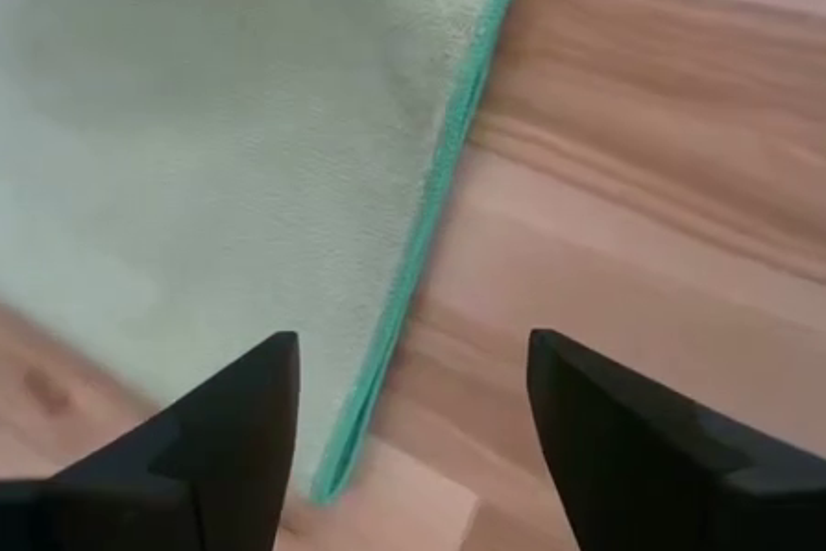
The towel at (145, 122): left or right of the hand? left
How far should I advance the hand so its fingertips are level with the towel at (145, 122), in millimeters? 164 millimeters
